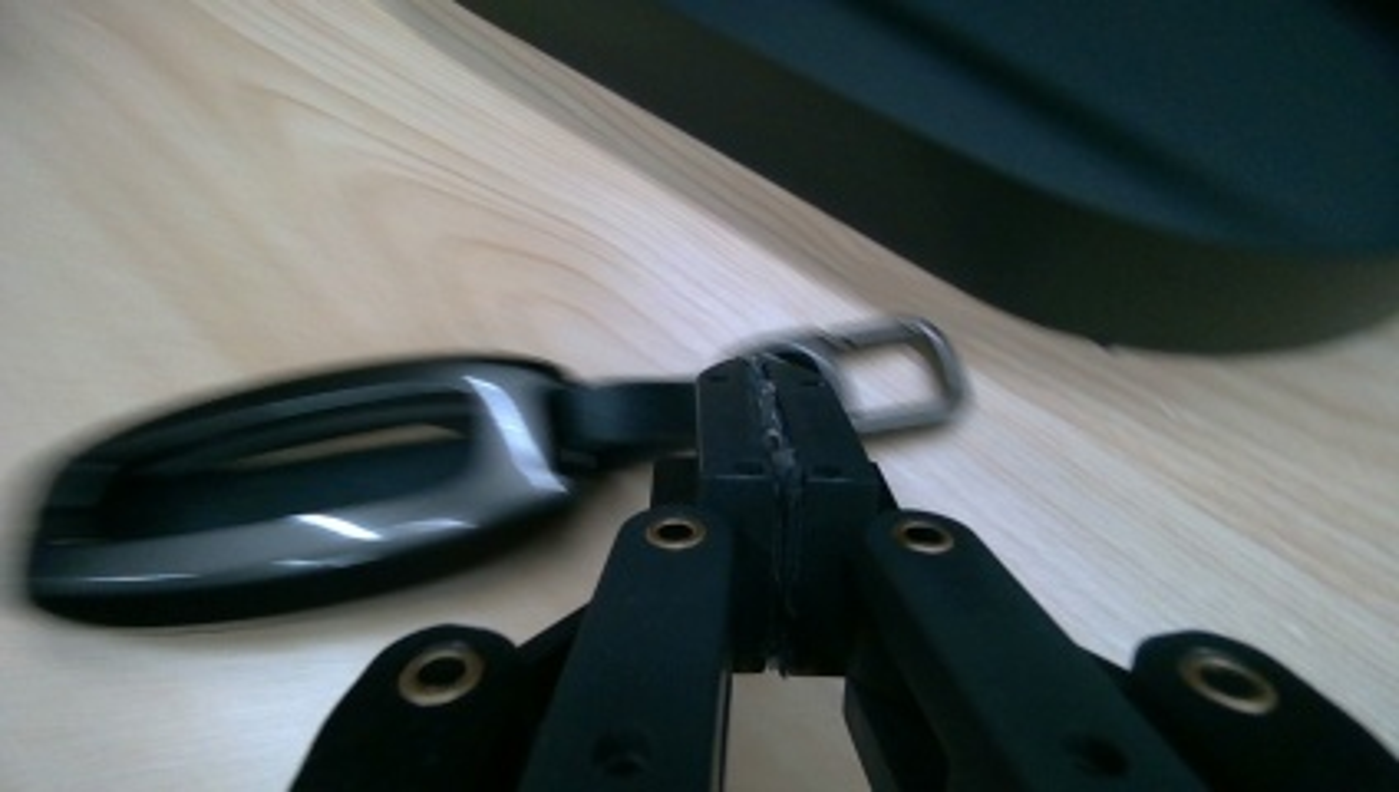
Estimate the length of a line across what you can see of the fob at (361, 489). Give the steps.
Real size ~ 3.6 cm
Opposite edges: (338, 373), (382, 589)
Size in the image = sqrt((382 - 338)**2 + (589 - 373)**2) = 220 px
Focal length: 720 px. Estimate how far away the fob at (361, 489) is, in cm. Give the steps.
Distance from the camera = focal length * real size / size in the image = 720 * 3.6 / 220 = 11.8 cm
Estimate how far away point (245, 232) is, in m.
0.15
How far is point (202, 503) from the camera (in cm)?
10.9
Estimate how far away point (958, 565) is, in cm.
6.7
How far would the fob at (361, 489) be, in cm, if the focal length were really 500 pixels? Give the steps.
Distance from the camera = focal length * real size / size in the image = 500 * 3.6 / 220 = 8.2 cm
